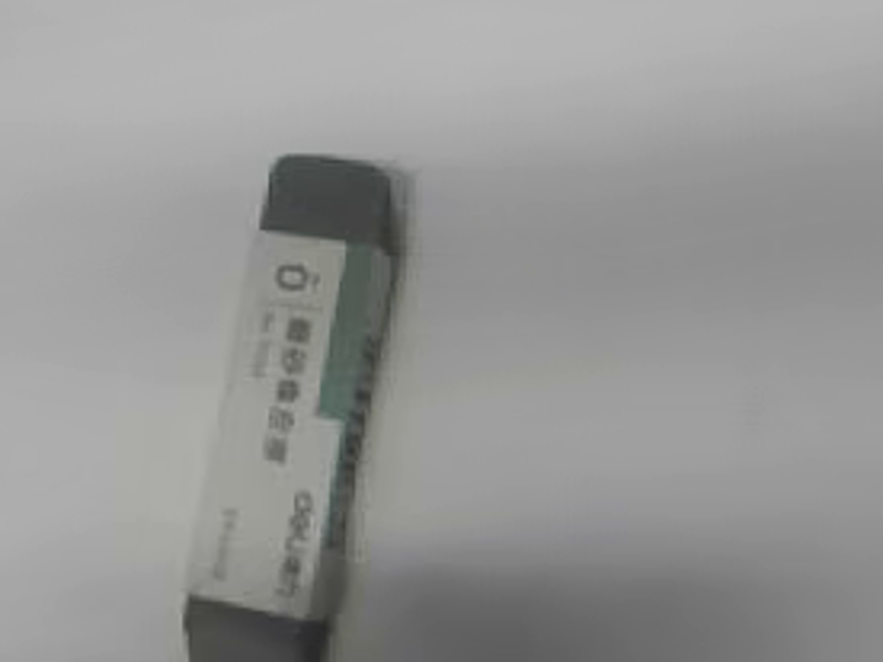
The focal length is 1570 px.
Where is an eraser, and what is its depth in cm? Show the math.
Location: (270, 561)
Endpoints: (223, 420), (362, 443)
Size in pixels = √((362 - 223)² + (443 - 420)²) = 141 px
Physical size ≈ 1.7 cm
Depth = focal length × physical size / size in pixels = 1570 × 1.7 / 141 = 18.9 cm
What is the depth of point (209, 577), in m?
0.187
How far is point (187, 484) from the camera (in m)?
0.198
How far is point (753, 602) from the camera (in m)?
0.175
